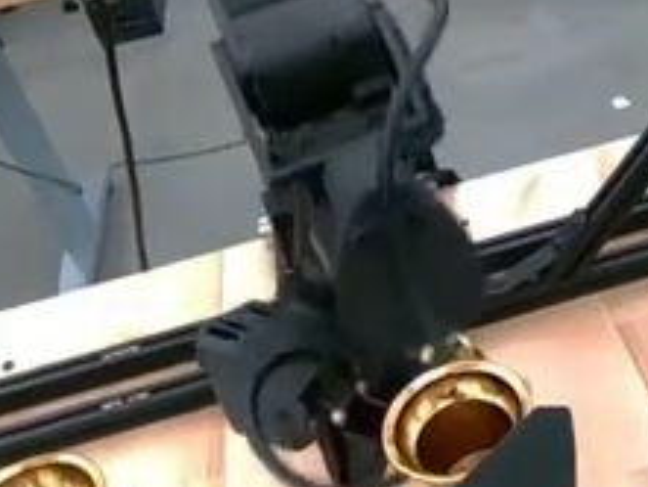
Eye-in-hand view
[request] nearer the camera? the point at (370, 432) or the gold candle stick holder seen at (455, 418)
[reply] Should be the gold candle stick holder seen at (455, 418).
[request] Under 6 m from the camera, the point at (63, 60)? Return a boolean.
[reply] True
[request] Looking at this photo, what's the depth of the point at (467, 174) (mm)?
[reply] It's roughly 2428 mm from the lens.
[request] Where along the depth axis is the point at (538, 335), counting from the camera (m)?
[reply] The point at (538, 335) sits about 0.663 m away.
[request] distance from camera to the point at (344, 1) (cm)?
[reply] Roughly 43.3 cm.
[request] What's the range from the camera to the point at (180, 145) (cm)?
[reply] Roughly 294.6 cm.
